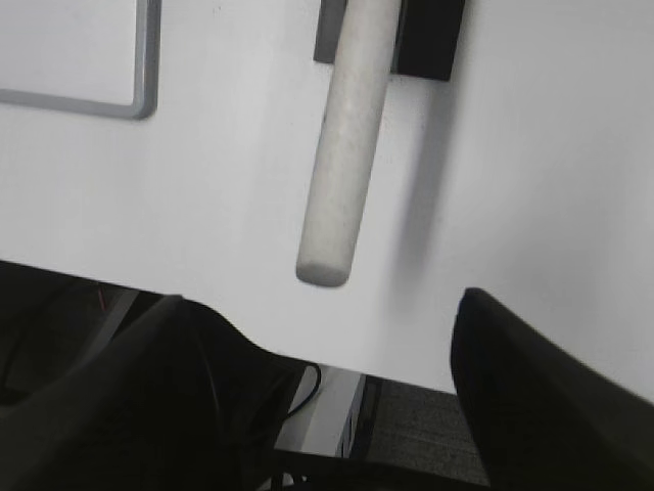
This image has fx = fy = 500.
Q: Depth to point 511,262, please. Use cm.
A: About 30.2 centimeters.
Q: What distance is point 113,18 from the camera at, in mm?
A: About 294 millimeters.
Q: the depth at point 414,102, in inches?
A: About 11.4 inches.
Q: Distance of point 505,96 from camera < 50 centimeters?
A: Yes.
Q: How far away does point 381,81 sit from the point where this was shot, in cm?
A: About 15.5 centimeters.
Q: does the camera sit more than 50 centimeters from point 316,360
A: No.
